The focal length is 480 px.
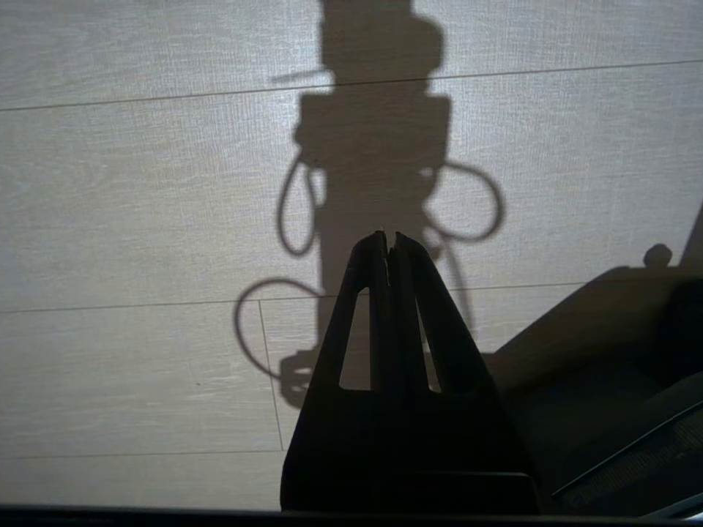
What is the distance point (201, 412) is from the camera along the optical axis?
533 mm

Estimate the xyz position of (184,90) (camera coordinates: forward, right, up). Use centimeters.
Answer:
(40.6, -14.3, 14.8)

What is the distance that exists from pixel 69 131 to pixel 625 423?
501mm

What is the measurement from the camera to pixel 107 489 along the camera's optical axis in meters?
0.58

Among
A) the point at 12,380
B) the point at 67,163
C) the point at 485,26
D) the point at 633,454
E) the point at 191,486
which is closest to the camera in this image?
the point at 633,454

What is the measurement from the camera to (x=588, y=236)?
0.45m

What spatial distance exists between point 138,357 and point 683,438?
0.48 m

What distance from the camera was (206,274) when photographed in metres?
0.47

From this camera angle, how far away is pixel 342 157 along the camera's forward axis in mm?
425

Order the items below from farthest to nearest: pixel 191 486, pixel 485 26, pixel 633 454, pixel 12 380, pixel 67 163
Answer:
pixel 191 486 → pixel 12 380 → pixel 67 163 → pixel 485 26 → pixel 633 454

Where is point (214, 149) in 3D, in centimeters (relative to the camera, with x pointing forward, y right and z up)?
(42.3, -12.3, 10.1)

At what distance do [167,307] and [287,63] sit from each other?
0.27 meters

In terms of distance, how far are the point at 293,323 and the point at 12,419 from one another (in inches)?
14.34

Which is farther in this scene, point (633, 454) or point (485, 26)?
point (485, 26)

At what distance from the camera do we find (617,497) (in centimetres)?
28.7

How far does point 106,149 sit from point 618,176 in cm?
46.0

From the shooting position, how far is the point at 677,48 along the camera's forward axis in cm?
38.9

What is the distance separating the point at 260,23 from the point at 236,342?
0.996ft

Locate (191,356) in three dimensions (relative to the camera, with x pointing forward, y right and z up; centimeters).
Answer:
(50.5, -17.2, -9.9)

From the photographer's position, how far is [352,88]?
0.40 m

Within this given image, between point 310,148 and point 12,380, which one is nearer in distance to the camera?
point 310,148

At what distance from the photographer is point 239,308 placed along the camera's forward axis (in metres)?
0.48

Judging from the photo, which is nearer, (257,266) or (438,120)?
(438,120)
